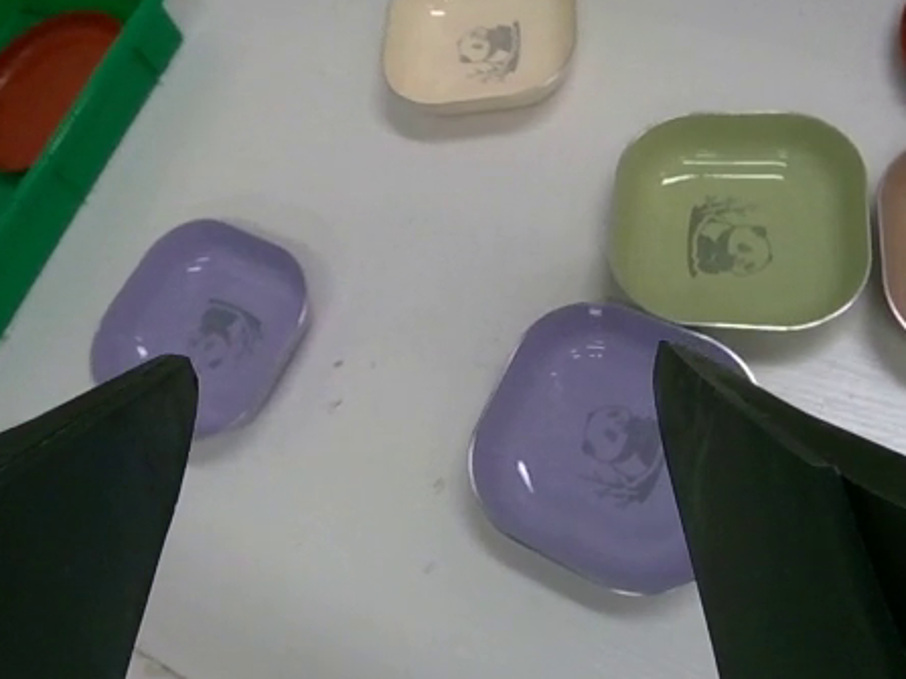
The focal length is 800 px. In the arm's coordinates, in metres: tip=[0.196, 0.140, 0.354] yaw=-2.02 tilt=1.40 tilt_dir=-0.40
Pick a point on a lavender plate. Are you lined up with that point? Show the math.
Lavender plate: pixel (566, 450)
Going straight down, the gripper lands at: (605, 596)
Offset right in the picture ≈ -0.014 m
Offset up in the picture ≈ 0.079 m
Picture right, in the arm's axes = (cos(yaw), sin(yaw)) = (cos(-2.02), sin(-2.02)) = (-0.434, -0.901)
Picture up, in the arm's axes = (-sin(yaw), cos(yaw)) = (0.901, -0.434)
Move = offset right · picture right + offset up · picture up = -0.014 · (-0.434, -0.901) + 0.079 · (0.901, -0.434) = (0.077, -0.022) m
Goal = tip + move = (0.196, 0.140) + (0.077, -0.022) = (0.273, 0.118) m
Length of the move = √(0.077² + (-0.022)²) = 0.080 m
Lined up (within 0.02 m)? 0.080 ≥ 0.02, so no
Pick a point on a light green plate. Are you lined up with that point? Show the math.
Light green plate: pixel (738, 225)
Going straight down, the gripper lands at: (605, 596)
Offset right in the picture ≈ 0.105 m
Offset up in the picture ≈ 0.209 m
Picture right, in the arm's axes = (cos(yaw), sin(yaw)) = (cos(-2.02), sin(-2.02)) = (-0.434, -0.901)
Picture up, in the arm's axes = (-sin(yaw), cos(yaw)) = (0.901, -0.434)
Move = offset right · picture right + offset up · picture up = 0.105 · (-0.434, -0.901) + 0.209 · (0.901, -0.434) = (0.143, -0.185) m
Goal = tip + move = (0.196, 0.140) + (0.143, -0.185) = (0.339, -0.045) m
Length of the move = √(0.143² + (-0.185)²) = 0.234 m
Lined up (within 0.02 m)? 0.234 ≥ 0.02, so no
